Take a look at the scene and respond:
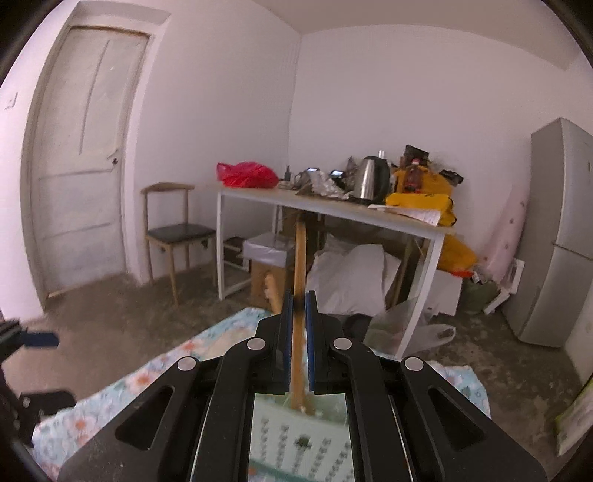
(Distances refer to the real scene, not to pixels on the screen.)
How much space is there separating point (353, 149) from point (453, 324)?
170.2 centimetres

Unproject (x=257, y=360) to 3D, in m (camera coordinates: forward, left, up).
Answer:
(0.072, 0.016, -0.041)

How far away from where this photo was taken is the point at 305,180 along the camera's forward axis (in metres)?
0.939

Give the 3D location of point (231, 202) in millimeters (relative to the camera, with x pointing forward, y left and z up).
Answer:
(1890, 620, 355)

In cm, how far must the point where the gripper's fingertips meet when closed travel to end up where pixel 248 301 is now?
135.1

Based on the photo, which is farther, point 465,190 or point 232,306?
point 465,190

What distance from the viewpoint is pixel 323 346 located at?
80mm

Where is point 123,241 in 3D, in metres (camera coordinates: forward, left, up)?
(1.334, 1.360, 0.015)

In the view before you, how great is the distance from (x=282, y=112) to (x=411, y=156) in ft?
4.814

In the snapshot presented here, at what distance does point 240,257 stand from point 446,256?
163.9cm

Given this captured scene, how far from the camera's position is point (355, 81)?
1804mm

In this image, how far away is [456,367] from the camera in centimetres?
33.2

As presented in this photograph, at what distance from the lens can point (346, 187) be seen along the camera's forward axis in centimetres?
118.7

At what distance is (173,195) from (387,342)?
1.633m

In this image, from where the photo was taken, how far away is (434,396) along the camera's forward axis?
51 millimetres

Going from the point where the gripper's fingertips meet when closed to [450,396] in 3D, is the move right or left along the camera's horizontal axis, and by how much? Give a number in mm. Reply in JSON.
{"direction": "right", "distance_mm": 44}

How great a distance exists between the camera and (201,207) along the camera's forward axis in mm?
1661

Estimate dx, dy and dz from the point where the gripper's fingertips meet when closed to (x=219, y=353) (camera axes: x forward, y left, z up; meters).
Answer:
(0.212, 0.144, -0.153)

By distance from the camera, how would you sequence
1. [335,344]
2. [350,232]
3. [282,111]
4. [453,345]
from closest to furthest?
[335,344]
[453,345]
[350,232]
[282,111]

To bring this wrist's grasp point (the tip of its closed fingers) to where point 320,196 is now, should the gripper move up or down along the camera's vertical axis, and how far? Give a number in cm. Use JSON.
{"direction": "up", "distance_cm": 23.0}

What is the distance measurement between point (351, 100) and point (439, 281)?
1802mm

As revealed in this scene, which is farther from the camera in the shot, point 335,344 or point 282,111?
point 282,111

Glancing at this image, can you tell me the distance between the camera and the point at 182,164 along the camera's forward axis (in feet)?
4.638

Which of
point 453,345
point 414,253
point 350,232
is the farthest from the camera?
point 350,232

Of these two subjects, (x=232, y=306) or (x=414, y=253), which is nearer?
(x=232, y=306)

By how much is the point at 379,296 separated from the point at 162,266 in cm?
150.9

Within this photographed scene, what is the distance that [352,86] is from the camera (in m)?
1.833
